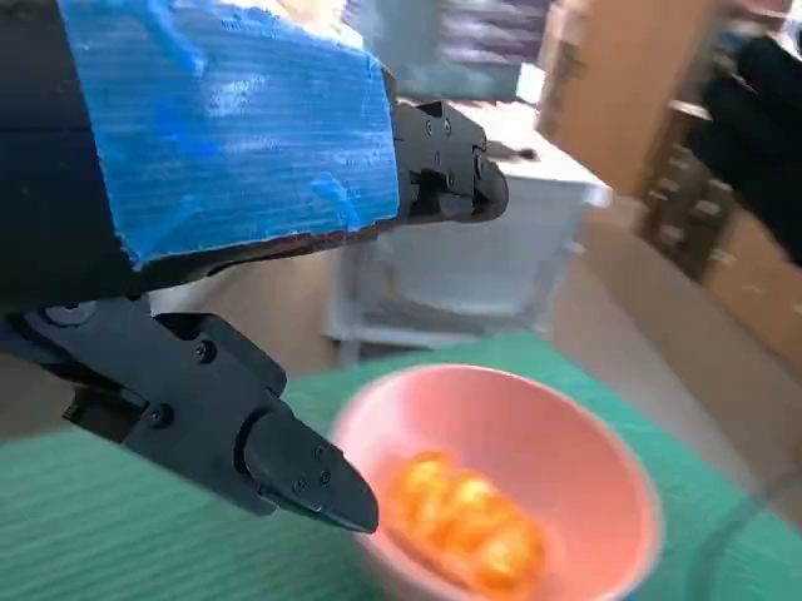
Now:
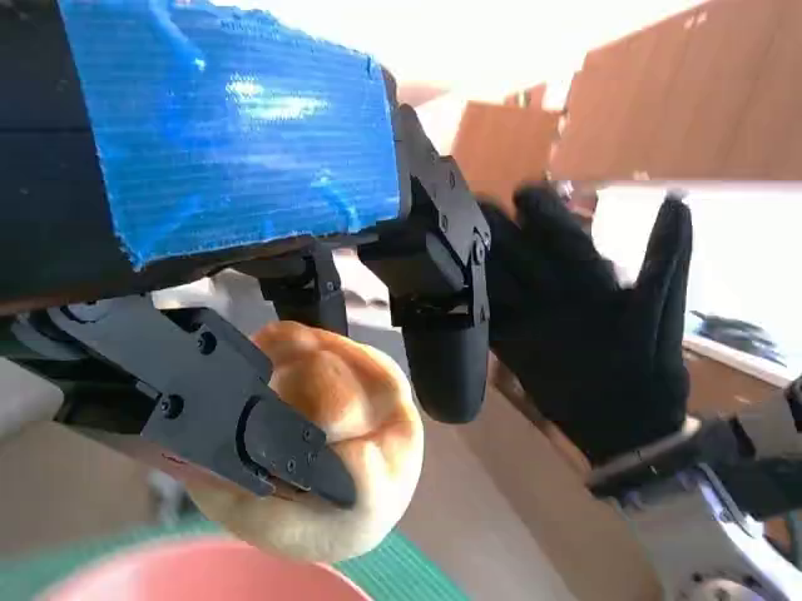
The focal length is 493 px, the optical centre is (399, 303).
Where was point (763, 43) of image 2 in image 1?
out of view
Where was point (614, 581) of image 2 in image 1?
[774, 428]
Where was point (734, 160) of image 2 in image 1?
out of view
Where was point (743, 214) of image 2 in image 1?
out of view
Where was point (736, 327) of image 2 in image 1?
out of view
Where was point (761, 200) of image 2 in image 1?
out of view
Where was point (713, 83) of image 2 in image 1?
out of view
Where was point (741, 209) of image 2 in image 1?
out of view
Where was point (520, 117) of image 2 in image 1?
out of view
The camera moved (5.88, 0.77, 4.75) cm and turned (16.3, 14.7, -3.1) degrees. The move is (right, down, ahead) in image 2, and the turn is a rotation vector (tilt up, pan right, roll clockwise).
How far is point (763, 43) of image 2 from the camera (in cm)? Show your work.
Same point in image 1: out of view, so can't triangulate
Depth by eye ≈ 207.5 cm
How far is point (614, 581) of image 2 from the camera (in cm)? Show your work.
Same point in image 1: (774, 428)
Lens distortion: small
Without the rotation = (774, 428) rotated by (-16.3, -14.7, 3.1) degrees = (623, 579)
Parallax in x = 623 − 614 = 9 px, too small to triangulate
Depth by eye ≈ 183.0 cm
